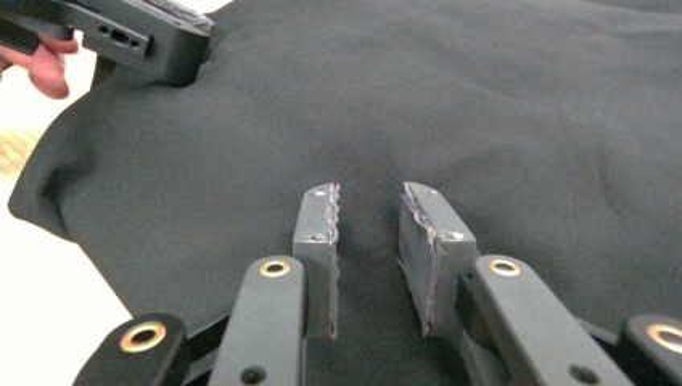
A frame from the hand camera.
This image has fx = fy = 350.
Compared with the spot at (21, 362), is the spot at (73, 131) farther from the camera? yes
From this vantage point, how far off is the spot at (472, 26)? about 19.2 cm
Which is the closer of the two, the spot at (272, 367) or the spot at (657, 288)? the spot at (272, 367)
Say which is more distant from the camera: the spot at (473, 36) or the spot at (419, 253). the spot at (473, 36)
